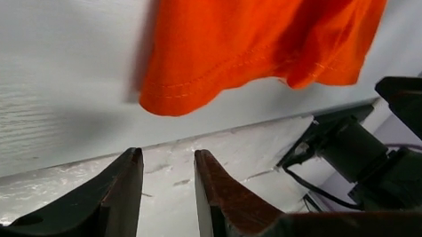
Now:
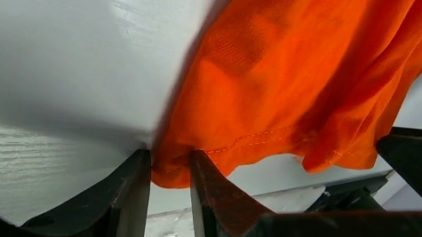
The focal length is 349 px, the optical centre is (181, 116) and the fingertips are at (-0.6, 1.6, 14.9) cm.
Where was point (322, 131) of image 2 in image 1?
[303, 48]
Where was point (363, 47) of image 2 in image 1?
out of view
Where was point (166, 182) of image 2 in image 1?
[158, 108]
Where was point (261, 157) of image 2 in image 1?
[246, 80]
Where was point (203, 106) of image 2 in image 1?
[182, 21]
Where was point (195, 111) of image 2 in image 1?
[175, 27]
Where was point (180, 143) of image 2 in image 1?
[166, 66]
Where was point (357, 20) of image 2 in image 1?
out of view
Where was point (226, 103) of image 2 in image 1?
[204, 17]
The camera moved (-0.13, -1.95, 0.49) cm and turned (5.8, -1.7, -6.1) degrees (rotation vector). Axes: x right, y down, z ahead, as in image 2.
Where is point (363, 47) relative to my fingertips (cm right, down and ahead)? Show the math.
Same point in image 1: out of view, so can't triangulate
Estimated depth ≈ 15.7 cm
Right of the camera = (x - centre x) · depth / focal length = (363 - 181) · 15.7 / 349 = 8.2 cm
Down from the camera = (y - centre y) · depth / focal length = (47 - 116) · 15.7 / 349 = -3.1 cm
Offset = (right, down, depth) - fingertips = (8.2, -3.1, 15.7) - (-0.6, 1.6, 14.9) = (8.8, -4.7, 0.8) cm
Between the fingers? no
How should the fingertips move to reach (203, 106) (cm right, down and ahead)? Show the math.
Same point in image 1: (182, 21)
Lens distortion: small
Without the rotation = (182, 21) rotated by (-5.8, 1.7, 6.1) degrees = (200, 59)
Parallax in y = 59 - 106 = -47 px
Pixels from centre = 59 - 116 = -57 px
Depth = (focal length · move down - pixels from centre · move ahead) / parallax = (349 · (-1.95) - (-57) · 0.49) / (-47) = (-680.55 - (-27.93)) / (-47) = -652.62 / (-47) = 13.9 cm
Right of the camera = (x - centre x) · depth / focal length = (203 - 181) · 13.9 / 349 = 0.9 cm
Down from the camera = (y - centre y) · depth / focal length = (106 - 116) · 13.9 / 349 = -0.4 cm
Offset = (right, down, depth) - fingertips = (0.9, -0.4, 13.9) - (-0.6, 1.6, 14.9) = (1.5, -2.0, -1.0) cm
Between the fingers? no
